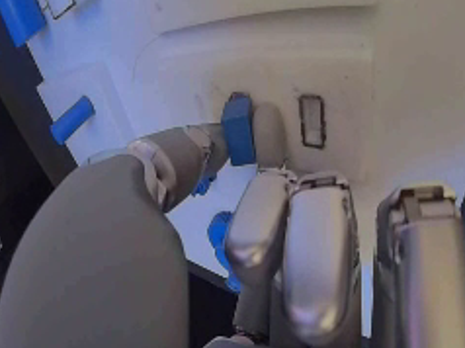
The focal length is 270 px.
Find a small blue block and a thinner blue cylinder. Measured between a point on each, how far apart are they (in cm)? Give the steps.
Small blue block: at (239, 130), depth ~ 12.5 cm
Thinner blue cylinder: at (83, 110), depth ~ 19.2 cm
Gap in the image plane ~ 12.2 cm
Depth gap = 19.2 - 12.5 = 6.7 cm
Distance = sqrt(gap in the image plane**2 + depth gap**2) = sqrt(12.2**2 + 6.7**2) = 13.9 cm
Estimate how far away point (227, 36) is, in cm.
11.8
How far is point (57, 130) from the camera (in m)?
0.179
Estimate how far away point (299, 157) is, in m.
0.132
